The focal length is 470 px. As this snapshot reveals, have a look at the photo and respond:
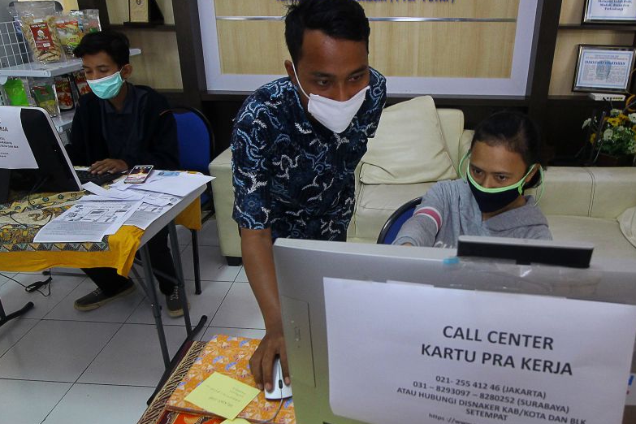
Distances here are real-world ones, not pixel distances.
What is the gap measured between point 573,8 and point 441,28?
2.64ft

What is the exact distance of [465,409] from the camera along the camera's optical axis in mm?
522

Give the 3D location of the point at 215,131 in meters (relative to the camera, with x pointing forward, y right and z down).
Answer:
(3.49, -0.73, -0.59)

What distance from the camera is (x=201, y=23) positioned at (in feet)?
10.5

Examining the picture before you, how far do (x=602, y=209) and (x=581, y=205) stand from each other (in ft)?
0.35

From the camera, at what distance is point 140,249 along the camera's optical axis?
1927 mm

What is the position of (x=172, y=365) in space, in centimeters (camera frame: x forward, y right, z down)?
(201, -59, 63)

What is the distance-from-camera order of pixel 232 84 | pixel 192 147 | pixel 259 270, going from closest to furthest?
pixel 259 270 → pixel 192 147 → pixel 232 84

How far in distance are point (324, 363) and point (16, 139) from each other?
5.35 ft

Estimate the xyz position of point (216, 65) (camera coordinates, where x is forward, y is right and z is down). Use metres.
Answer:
(3.30, -0.69, -1.02)

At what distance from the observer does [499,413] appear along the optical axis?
1.67ft

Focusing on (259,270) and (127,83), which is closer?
(259,270)

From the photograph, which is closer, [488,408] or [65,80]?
[488,408]

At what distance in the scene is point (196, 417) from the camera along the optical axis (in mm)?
939

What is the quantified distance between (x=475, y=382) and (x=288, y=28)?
0.88 meters

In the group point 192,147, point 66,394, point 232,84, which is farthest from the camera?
point 232,84

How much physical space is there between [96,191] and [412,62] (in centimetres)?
210

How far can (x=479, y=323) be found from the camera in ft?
1.58

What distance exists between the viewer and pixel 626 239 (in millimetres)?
2221

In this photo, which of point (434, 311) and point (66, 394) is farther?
point (66, 394)

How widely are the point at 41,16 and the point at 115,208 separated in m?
1.69

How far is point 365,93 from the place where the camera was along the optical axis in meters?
1.20

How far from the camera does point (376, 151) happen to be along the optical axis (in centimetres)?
288
